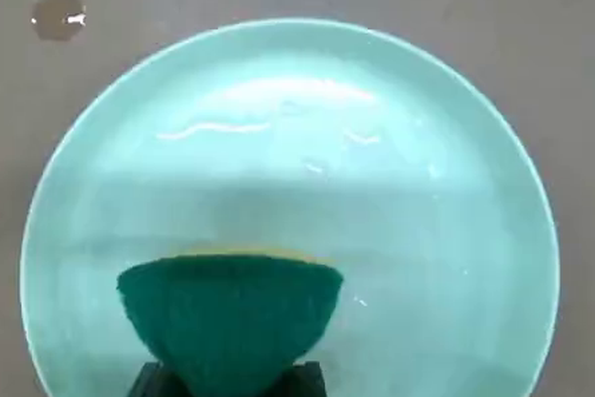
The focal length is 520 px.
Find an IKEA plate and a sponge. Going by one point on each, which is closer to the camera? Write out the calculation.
IKEA plate: pixel (435, 234), depth ≈ 18.7 cm
Sponge: pixel (230, 330), depth ≈ 12.7 cm
Depths: 12.7 < 18.7
Closer: sponge
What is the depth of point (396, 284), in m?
0.19
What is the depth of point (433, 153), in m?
0.18
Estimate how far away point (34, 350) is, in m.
0.18
